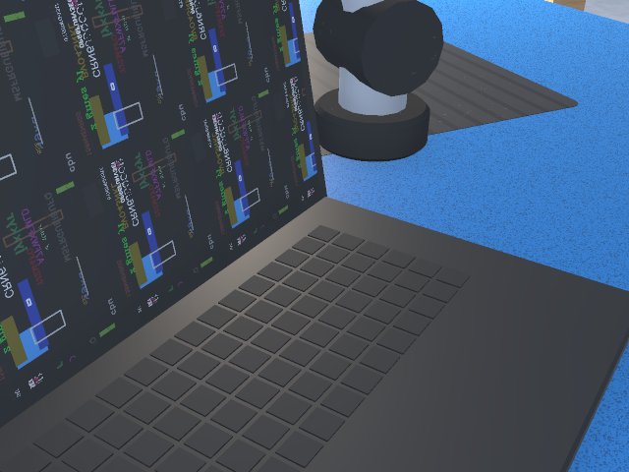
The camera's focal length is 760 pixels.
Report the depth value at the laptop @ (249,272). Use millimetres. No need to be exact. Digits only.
472
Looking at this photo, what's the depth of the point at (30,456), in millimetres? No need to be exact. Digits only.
338
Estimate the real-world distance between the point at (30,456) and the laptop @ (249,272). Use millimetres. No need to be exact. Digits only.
176
